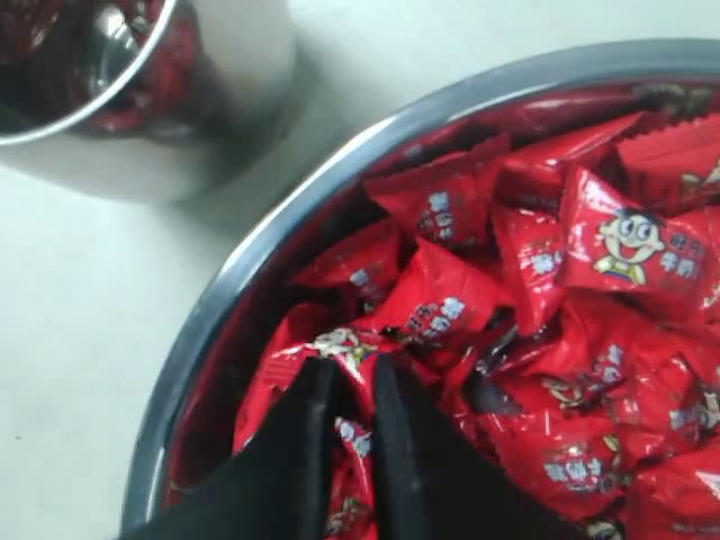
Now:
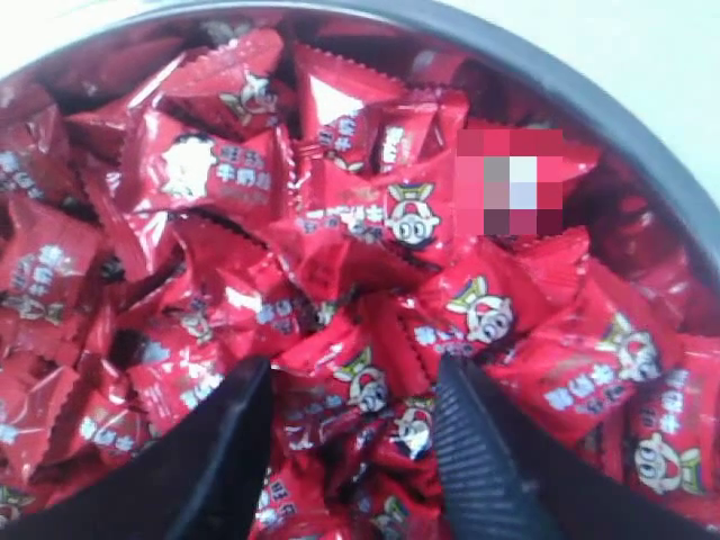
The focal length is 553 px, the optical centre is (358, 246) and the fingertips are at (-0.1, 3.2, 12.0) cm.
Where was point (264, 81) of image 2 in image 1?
out of view
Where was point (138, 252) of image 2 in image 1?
[531, 313]
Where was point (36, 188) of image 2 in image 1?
[450, 227]
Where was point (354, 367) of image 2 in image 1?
out of view
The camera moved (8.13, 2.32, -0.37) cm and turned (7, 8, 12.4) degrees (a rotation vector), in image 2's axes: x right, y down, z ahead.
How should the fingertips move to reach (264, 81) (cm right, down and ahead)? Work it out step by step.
Same point in image 1: out of view, so can't triangulate
Depth by eye ≈ 13.4 cm
Right of the camera = (x - centre x) × depth / focal length = (264 - 358) × 13.4 / 553 = -2.3 cm
Down from the camera = (y - centre y) × depth / focal length = (81 - 246) × 13.4 / 553 = -4.0 cm
Offset = (right, down, depth) - fingertips = (-2.3, -4.0, 13.4) - (-0.1, 3.2, 12.0) = (-2.2, -7.2, 1.4) cm
Between the fingers? no
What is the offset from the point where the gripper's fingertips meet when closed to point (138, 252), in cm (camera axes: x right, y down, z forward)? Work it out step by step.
Same point in image 1: (531, 313)
Lens distortion: small
Without the rotation = (531, 313) rotated by (-7, -8, -12.4) degrees = (469, 349)
Shift in x = 469 - 138 = 331 px
Pixels from centre = 469 - 358 = 111 px
Depth = (focal length × move right - pixels from centre × move ahead) / shift = (553 × 8.13 - 111 × (-0.37)) / 331 = (4495.89 - (-41.07)) / 331 = 4536.96 / 331 = 13.7 cm
Right of the camera = (x - centre x) × depth / focal length = (138 - 358) × 13.7 / 553 = -5.5 cm
Down from the camera = (y - centre y) × depth / focal length = (252 - 246) × 13.7 / 553 = 0.1 cm
Offset = (right, down, depth) - fingertips = (-5.5, 0.1, 13.7) - (-0.1, 3.2, 12.0) = (-5.4, -3.1, 1.7) cm
Between the fingers? no
